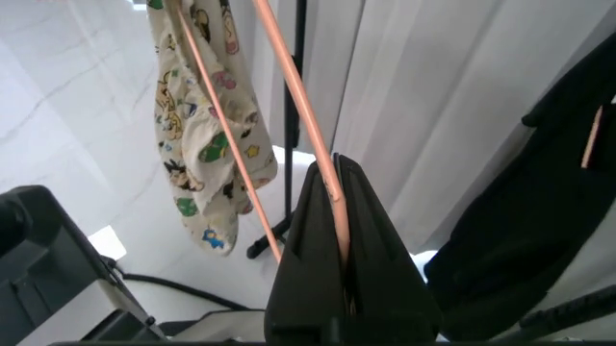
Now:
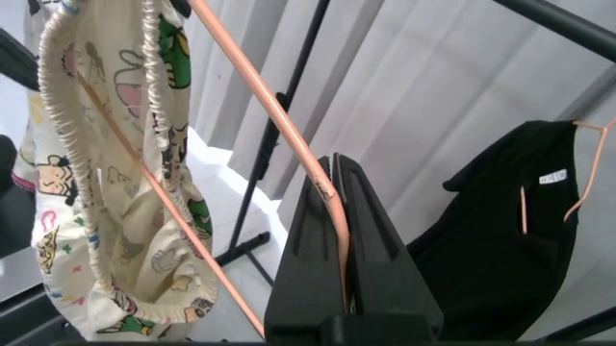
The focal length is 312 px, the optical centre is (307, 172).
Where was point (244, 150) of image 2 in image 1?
[278, 114]
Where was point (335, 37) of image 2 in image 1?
out of view
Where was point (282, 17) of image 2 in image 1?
out of view
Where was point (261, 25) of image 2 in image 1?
out of view
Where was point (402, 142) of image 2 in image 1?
[440, 71]
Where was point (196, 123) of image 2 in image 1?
hidden
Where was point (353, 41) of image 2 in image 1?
out of view
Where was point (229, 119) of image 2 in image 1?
[255, 86]
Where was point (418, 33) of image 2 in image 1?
out of view
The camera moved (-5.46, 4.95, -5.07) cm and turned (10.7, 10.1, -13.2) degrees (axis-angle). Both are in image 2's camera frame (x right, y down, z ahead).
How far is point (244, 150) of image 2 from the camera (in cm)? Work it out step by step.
Match in image 1: (278, 114)
Lens distortion: small
Corrected for the turn = (278, 114) rotated by (-10.7, -10.1, 13.2) degrees = (230, 160)
Parallax in x = 230 - 244 = -14 px
Pixels from centre = 230 - 307 = -77 px
Depth = (focal length · move right - pixels from centre · move ahead) / parallax = (312 · (-5.46) - (-77) · (-5.07)) / (-14) = (-1703.52 - 390.39) / (-14) = -2093.91 / (-14) = 149.6 cm
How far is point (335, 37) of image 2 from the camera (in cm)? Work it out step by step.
Match in image 1: out of view, so can't triangulate
Estimated depth ≈ 99.7 cm
